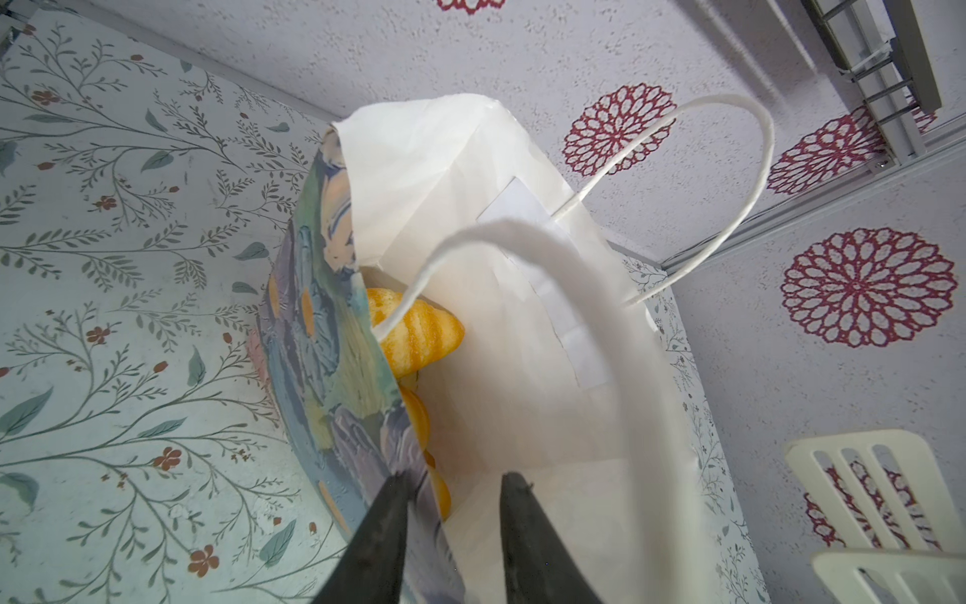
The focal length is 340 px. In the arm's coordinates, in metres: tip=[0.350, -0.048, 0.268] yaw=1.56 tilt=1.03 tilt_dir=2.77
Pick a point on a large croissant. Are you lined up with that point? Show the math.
Large croissant: at (424, 338)
Spot straight below the gripper: (300, 485)
Error right in the picture ≈ 0.051 m
Error up in the picture ≈ 0.094 m
Picture right, in the arm's axes = (cos(yaw), sin(yaw)) = (cos(1.56), sin(1.56)) = (0.011, 1.000)
Picture up, in the arm's axes = (-sin(yaw), cos(yaw)) = (-1.000, 0.011)
Move = error right × picture right + error up × picture up = 0.051 × (0.011, 1.000) + 0.094 × (-1.000, 0.011) = (-0.093, 0.052) m
Target = tip + move = (0.350, -0.048) + (-0.093, 0.052) = (0.257, 0.004) m
Distance to move = √((-0.093)² + 0.052²) = 0.107 m
Lined up (within 0.02 m)? 0.107 ≥ 0.02, so no
